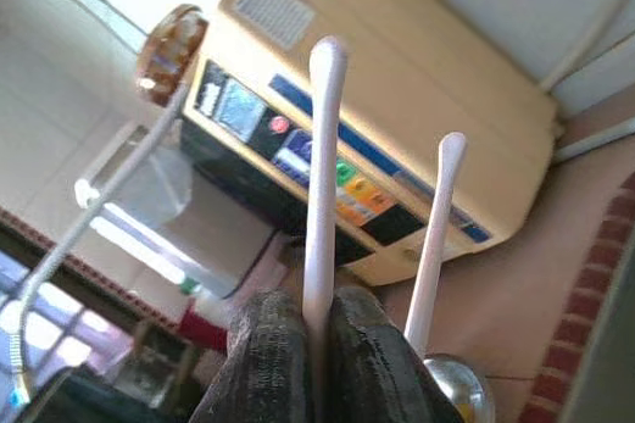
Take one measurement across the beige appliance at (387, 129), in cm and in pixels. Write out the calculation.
Physical size ≈ 26.0 cm
Opposite edges: (211, 17), (525, 217)
Size in pixels = sqrt((525 - 211)^2 + (217 - 17)^2) = 372 px
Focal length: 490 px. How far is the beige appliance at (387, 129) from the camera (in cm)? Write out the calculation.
Distance = focal length * physical size / size in pixels = 490 * 26.0 / 372 = 34.2 cm
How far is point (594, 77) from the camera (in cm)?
37.6
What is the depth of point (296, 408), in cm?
6.1
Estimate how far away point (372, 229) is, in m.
0.432
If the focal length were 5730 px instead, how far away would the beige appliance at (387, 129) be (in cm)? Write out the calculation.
Distance = focal length * physical size / size in pixels = 5730 * 26.0 / 372 = 400.5 cm
